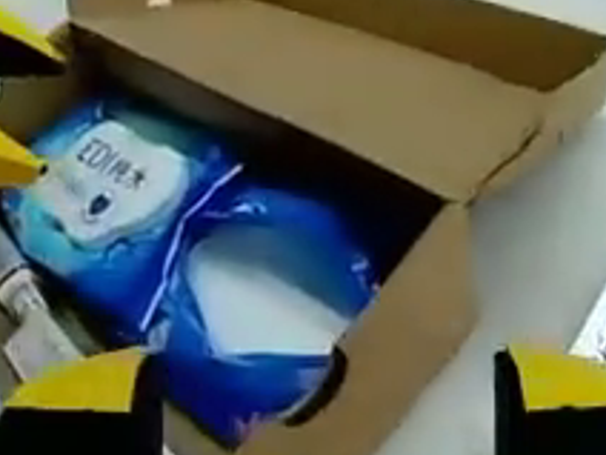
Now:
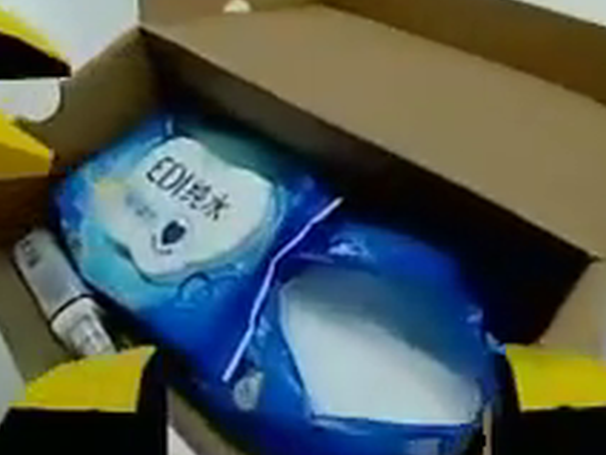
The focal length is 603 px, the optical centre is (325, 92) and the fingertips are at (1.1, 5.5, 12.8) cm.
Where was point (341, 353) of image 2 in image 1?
[242, 300]
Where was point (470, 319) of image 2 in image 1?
[355, 267]
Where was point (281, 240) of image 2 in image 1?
[189, 203]
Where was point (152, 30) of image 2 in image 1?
[81, 24]
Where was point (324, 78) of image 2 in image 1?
[235, 62]
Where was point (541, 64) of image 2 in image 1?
[432, 40]
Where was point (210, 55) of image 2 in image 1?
[132, 45]
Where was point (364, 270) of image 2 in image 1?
[260, 225]
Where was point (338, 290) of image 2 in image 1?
[242, 247]
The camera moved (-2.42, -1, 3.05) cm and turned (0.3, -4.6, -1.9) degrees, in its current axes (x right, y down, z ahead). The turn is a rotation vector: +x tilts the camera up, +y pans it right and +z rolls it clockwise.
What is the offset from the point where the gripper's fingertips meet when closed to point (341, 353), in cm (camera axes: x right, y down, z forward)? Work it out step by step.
In image 1: (242, 300)
Lens distortion: too large to triangulate
Estimated depth ≈ 20.3 cm
Right of the camera ≈ 0.6 cm
Down from the camera ≈ 9.4 cm
From the fingertips = (right, down, depth) - fingertips = (0.6, 9.4, 20.3) - (1.1, 5.5, 12.8) = (-0.5, 3.9, 7.5) cm
Between the fingers? no
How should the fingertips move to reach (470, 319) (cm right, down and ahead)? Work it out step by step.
In image 1: (355, 267)
Lens distortion: too large to triangulate
Estimated depth ≈ 19.2 cm
Right of the camera ≈ 5.0 cm
Down from the camera ≈ 7.7 cm
From the fingertips = (right, down, depth) - fingertips = (5.0, 7.7, 19.2) - (1.1, 5.5, 12.8) = (3.9, 2.2, 6.4) cm
Between the fingers? no
